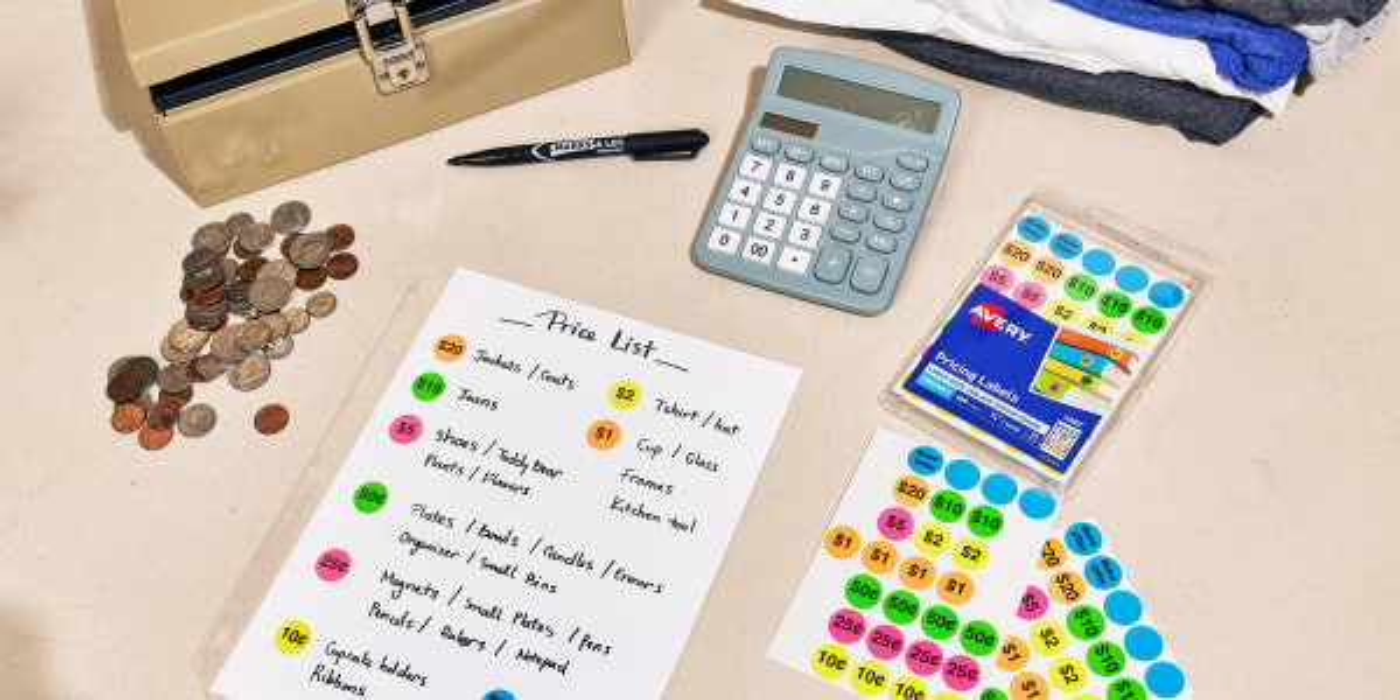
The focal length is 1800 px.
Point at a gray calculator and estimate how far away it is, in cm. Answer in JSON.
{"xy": [829, 180], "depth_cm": 105.5}
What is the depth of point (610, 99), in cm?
112.1
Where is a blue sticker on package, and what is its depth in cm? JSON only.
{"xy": [1009, 379], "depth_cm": 100.5}
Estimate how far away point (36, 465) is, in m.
1.017
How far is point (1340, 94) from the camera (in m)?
1.101
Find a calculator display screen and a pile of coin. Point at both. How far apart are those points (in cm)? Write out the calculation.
Calculator display screen: pixel (859, 99), depth ≈ 107.0 cm
Pile of coin: pixel (232, 320), depth ≈ 105.7 cm
Gap across the image ≈ 39.2 cm
Depth gap = 107.0 - 105.7 = 1.3 cm
Total distance = √(gap across the image² + depth gap²) = √(39.2² + 1.3²) = 39.2 cm
